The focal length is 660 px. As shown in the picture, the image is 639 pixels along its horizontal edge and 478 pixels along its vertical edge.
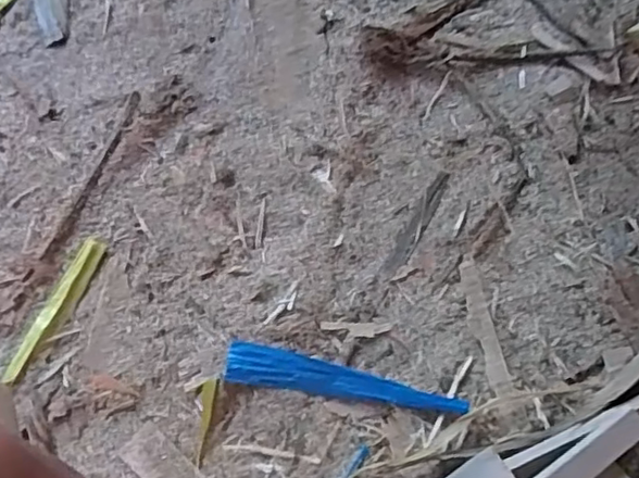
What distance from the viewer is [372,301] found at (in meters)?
0.508

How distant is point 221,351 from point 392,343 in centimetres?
13.0

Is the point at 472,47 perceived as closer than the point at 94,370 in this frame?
No

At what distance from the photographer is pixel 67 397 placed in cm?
48.9

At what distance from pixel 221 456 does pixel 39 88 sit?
33.6 cm

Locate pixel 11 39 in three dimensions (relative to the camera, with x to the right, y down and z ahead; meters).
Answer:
(-0.265, -0.172, 0.566)

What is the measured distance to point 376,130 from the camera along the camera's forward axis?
546 millimetres

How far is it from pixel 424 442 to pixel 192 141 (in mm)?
298

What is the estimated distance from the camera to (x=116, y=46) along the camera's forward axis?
1.833ft

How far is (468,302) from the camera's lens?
19.67 inches

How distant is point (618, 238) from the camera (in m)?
0.519

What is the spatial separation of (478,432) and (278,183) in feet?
0.806

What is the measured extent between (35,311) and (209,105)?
214 mm

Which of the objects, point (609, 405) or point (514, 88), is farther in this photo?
point (514, 88)

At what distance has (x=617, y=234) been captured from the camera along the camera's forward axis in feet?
1.708

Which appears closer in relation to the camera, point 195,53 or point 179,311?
point 179,311

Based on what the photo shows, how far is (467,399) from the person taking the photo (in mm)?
491

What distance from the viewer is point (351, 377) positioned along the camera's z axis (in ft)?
1.593

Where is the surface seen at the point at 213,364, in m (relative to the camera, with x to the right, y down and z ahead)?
(-0.079, 0.094, 0.493)

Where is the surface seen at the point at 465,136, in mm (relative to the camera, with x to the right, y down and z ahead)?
(121, -85, 546)

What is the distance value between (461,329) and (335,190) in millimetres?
147
